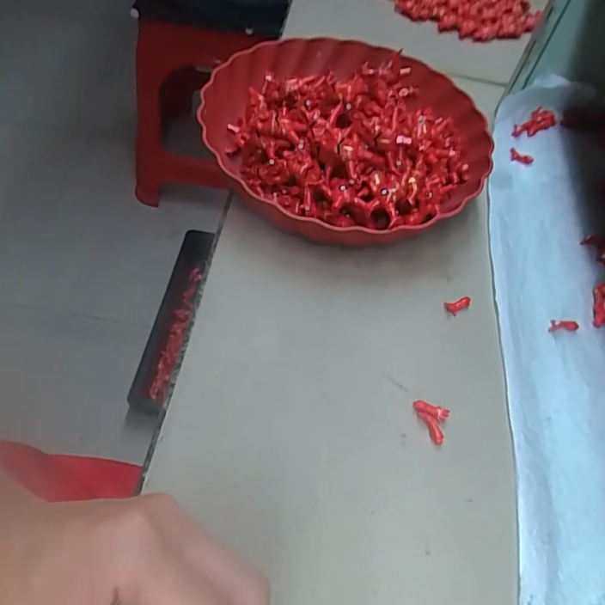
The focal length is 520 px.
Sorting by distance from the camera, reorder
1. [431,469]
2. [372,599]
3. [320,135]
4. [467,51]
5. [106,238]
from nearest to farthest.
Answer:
1. [372,599]
2. [431,469]
3. [320,135]
4. [467,51]
5. [106,238]

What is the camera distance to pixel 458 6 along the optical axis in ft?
2.039

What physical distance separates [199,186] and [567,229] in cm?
104.9

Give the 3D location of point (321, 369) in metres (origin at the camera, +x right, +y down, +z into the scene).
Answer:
(0.013, 0.046, 0.357)

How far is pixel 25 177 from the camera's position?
56.85 inches

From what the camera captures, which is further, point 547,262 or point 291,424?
point 547,262

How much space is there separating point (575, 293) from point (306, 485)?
0.821 feet

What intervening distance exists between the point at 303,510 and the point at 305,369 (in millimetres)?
93

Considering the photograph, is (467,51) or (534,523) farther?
(467,51)

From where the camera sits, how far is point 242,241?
0.405 m

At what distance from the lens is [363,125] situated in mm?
370

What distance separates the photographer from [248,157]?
0.432 m

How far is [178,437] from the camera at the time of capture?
314 millimetres

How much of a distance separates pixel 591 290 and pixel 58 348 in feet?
3.649

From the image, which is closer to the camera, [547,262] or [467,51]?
[547,262]

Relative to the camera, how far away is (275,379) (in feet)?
1.136

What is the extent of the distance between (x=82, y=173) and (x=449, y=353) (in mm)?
1302

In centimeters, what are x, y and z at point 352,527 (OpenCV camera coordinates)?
(2.9, 12.9, 29.9)

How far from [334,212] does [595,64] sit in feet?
0.971

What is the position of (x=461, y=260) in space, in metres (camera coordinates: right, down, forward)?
(0.128, -0.033, 0.418)

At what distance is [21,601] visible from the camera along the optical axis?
0.557 feet

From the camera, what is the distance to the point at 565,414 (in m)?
0.337

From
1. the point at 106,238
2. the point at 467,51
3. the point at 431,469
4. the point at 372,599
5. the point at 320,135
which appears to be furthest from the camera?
the point at 106,238
